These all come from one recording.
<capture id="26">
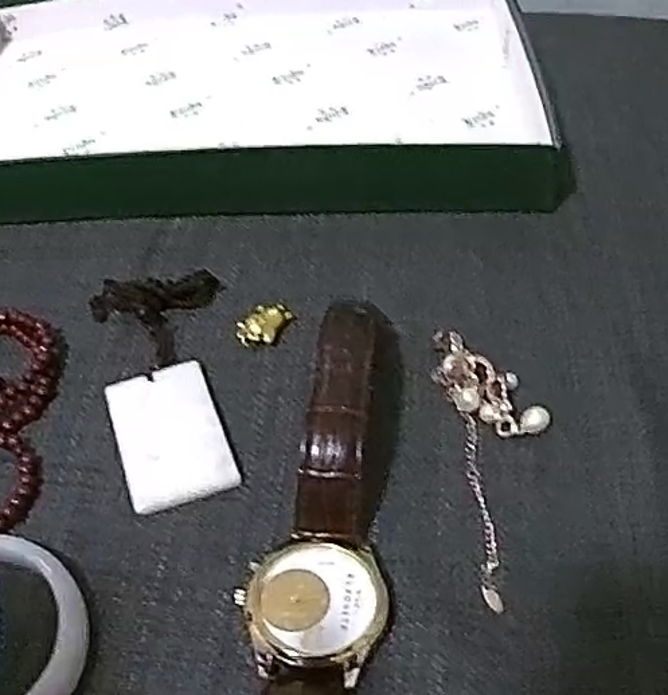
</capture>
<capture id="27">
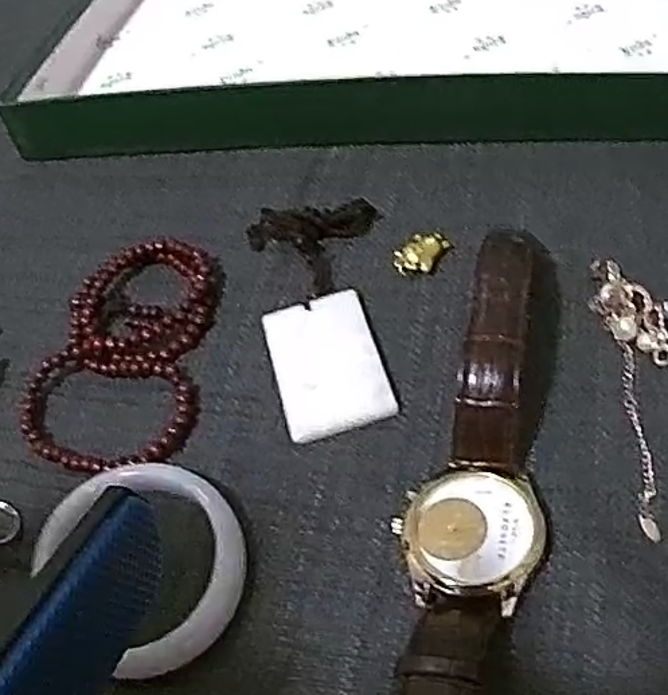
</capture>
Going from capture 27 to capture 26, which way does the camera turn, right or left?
right
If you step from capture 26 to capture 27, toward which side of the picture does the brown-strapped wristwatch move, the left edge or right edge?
right edge
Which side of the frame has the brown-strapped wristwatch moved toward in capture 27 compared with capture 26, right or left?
right
